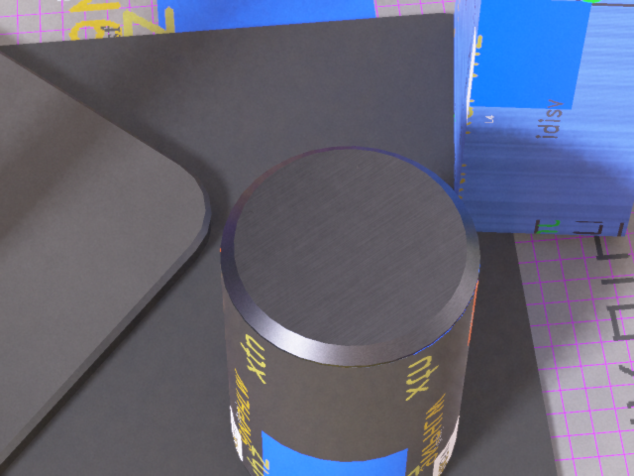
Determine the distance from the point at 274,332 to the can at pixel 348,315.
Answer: 0.8 inches
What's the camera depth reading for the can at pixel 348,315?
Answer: 21.0 inches
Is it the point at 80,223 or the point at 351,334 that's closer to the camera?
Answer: The point at 351,334
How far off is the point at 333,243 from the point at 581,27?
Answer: 4.2 inches
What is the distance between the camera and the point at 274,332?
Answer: 21.0 inches
